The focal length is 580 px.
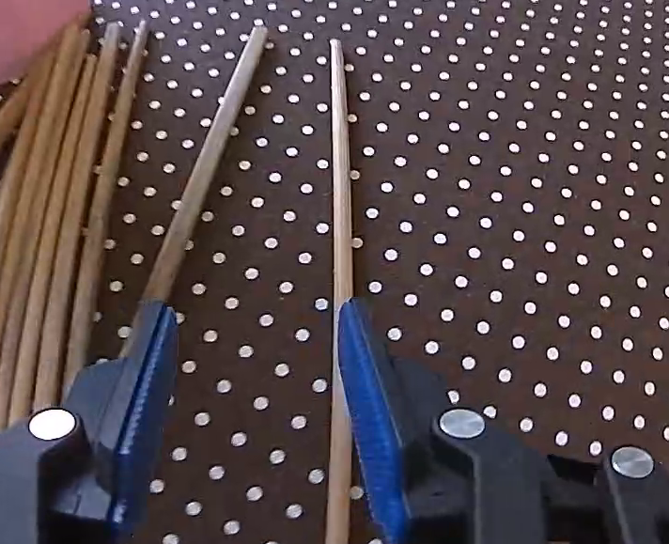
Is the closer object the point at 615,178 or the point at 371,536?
the point at 371,536

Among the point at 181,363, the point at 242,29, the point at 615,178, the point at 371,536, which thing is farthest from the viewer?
the point at 242,29

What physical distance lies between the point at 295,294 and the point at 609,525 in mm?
127

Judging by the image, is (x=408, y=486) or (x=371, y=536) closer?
(x=408, y=486)

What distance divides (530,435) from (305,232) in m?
0.097

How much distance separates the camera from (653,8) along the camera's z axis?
25.2 cm

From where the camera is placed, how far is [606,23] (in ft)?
0.803

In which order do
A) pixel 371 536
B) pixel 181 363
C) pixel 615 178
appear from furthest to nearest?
pixel 615 178 → pixel 181 363 → pixel 371 536

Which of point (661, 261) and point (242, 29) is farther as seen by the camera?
point (242, 29)

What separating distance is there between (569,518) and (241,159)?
0.541 ft

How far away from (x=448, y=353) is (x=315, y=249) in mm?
54

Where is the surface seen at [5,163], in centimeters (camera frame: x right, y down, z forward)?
(-13.1, -4.0, 20.1)

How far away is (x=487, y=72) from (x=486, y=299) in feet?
0.332

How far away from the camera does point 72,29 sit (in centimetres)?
22.5

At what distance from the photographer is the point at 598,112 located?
0.716 feet

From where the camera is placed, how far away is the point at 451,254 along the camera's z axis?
0.188 metres

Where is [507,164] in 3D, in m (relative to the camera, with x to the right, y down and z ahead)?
(0.064, -0.037, 0.205)

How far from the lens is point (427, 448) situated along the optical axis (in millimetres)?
80

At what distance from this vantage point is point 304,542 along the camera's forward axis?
148 millimetres

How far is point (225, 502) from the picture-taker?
15.2 cm

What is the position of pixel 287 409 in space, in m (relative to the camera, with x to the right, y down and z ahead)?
(-0.013, 0.040, 0.164)

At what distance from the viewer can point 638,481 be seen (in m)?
0.071

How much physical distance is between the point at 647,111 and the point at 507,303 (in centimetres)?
11.8
